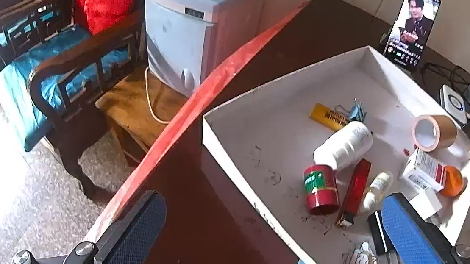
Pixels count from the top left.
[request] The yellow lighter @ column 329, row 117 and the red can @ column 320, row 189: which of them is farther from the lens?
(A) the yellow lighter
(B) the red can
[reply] (A)
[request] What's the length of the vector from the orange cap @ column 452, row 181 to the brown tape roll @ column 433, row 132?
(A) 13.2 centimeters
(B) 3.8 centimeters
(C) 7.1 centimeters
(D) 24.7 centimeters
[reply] (C)
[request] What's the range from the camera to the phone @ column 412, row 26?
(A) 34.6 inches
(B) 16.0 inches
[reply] (B)
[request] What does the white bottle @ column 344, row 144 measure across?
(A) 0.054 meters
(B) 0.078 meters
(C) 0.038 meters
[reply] (C)
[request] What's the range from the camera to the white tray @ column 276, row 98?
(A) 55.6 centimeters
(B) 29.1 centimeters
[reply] (B)
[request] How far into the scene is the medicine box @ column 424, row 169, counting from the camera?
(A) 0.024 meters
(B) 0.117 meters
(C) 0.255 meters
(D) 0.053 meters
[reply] (C)
